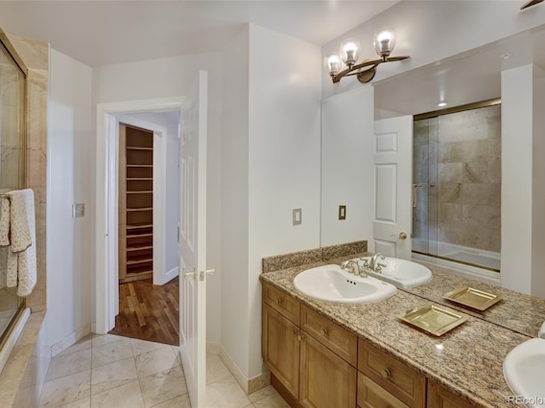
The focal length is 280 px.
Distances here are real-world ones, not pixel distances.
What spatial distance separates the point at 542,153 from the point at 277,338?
155 cm

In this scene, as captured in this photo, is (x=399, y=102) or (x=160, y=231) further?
(x=160, y=231)

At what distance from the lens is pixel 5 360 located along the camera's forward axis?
140cm

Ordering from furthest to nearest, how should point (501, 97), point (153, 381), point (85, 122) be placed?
point (85, 122) → point (153, 381) → point (501, 97)

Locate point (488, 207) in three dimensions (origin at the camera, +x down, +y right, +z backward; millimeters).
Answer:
(14, 916, -1215)

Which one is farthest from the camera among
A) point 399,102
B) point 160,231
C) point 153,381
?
point 160,231

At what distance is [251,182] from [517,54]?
1373mm

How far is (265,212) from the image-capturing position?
1.83 metres

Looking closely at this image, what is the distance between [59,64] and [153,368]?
7.99 ft

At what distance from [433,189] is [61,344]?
2.85m

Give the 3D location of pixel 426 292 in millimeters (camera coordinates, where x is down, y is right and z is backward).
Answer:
(436, 755, -1396)

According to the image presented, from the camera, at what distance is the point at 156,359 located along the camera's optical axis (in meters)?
2.11

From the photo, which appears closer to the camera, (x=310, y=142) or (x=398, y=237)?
(x=398, y=237)

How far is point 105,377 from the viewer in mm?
1885

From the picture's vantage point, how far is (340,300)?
1.34 meters

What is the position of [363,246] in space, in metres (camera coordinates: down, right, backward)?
(0.28, 0.59, -1.86)

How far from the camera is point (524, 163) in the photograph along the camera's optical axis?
113 centimetres

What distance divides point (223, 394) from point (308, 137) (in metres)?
1.82

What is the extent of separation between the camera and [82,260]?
92.0 inches

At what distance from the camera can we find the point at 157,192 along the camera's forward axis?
358 cm

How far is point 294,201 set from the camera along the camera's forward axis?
6.43 feet

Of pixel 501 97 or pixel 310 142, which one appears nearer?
pixel 501 97

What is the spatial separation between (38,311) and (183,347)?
1.08 meters
